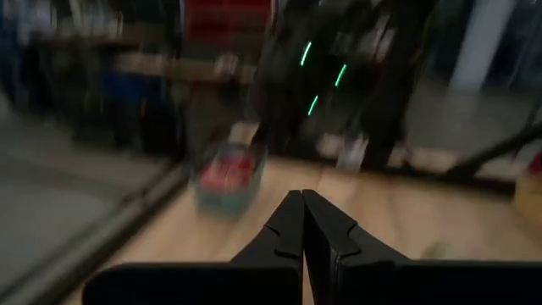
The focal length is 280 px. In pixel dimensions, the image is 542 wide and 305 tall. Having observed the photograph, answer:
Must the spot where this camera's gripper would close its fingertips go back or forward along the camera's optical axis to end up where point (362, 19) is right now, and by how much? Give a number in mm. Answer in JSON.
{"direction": "forward", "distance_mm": 247}

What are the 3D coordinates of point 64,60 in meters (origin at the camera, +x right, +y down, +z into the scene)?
(-2.359, -1.070, 3.075)

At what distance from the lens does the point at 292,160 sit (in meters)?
0.657

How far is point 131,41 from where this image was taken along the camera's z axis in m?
3.175

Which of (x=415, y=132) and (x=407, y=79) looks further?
(x=415, y=132)

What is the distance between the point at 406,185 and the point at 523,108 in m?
5.333

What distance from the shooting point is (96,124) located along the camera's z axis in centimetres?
249.0

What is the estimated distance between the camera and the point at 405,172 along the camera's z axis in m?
0.603

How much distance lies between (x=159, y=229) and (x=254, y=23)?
3.197 meters

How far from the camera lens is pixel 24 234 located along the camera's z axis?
1.550m

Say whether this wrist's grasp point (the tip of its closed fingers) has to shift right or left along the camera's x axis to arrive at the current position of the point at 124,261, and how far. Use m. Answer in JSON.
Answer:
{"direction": "left", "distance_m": 0.208}

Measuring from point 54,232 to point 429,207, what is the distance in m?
1.923

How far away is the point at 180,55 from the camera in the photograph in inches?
101.53

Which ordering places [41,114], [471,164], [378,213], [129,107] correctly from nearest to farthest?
[378,213] → [471,164] → [129,107] → [41,114]

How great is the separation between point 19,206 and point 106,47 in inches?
80.39

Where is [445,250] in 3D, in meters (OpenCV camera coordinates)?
(0.263, 0.145, 0.413)

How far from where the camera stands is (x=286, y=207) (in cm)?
8.7

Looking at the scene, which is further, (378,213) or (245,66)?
(245,66)

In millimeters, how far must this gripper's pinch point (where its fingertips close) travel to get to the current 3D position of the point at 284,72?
254

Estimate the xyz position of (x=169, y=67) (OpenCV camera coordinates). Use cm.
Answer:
(-95.7, -81.3, 253.6)

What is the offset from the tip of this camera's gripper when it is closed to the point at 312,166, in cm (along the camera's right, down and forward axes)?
(8.2, 0.8, 53.5)

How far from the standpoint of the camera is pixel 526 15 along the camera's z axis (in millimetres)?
4176

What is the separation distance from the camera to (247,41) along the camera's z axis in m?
3.182

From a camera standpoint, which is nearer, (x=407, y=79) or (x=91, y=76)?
(x=407, y=79)

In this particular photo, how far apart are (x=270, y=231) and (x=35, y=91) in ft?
13.615

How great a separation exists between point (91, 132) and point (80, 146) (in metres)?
0.231

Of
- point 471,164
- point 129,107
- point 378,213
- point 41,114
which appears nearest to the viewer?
point 378,213
